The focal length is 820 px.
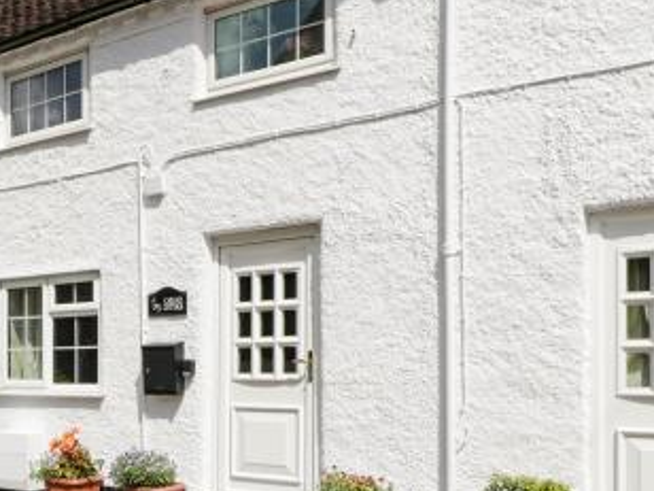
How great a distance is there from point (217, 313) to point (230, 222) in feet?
2.99

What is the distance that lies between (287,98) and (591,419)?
385 centimetres

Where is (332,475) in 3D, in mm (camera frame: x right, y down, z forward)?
(38, 1924, 6793)

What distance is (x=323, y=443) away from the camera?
720 centimetres

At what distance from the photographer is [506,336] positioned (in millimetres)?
6657

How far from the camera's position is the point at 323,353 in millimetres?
7312

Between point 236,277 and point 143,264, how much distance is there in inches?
43.3

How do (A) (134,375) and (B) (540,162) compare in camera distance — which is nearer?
(B) (540,162)

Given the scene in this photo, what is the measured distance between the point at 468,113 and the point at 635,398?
255 centimetres

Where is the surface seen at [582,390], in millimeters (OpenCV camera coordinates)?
(1838, 1088, 6362)

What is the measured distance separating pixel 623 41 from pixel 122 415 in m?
5.62

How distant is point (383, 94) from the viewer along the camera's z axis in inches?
294

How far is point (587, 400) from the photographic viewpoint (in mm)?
6367

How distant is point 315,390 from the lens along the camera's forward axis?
742 cm

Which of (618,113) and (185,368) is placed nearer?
(618,113)

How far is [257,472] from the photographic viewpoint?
7.62 meters

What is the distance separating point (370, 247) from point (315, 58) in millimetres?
1893

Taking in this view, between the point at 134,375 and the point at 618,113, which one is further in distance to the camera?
the point at 134,375

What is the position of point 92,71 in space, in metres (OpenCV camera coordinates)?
(-2.68, -1.97, 9.26)

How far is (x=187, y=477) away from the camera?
25.7ft

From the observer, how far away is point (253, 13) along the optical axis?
8471 millimetres
